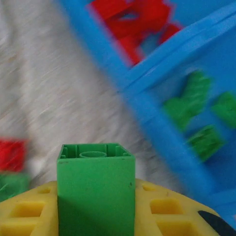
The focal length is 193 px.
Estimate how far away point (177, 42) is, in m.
0.170
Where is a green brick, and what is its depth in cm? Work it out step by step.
Pixel: (96, 191)
Opposite edges: (57, 189), (134, 189)
Size in the image = 134 - 57 = 77 px
Physical size: about 2.9 cm
Depth = focal length * physical size / size in the image = 193 * 2.9 / 77 = 7.3 cm
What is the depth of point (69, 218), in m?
0.072
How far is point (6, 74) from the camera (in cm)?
23.2
